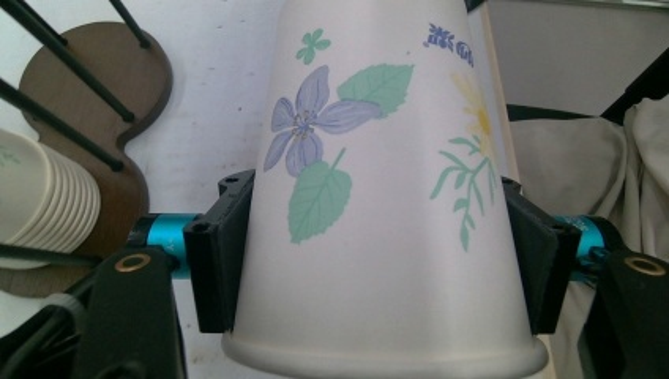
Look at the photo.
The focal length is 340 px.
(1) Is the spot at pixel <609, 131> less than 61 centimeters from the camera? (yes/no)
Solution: yes
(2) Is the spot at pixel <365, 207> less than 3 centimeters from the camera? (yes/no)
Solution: no
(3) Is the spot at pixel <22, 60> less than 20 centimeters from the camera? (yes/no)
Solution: no
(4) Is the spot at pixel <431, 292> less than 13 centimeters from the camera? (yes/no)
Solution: yes
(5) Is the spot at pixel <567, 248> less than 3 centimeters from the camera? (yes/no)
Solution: no
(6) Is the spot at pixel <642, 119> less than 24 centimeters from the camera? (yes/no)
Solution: no
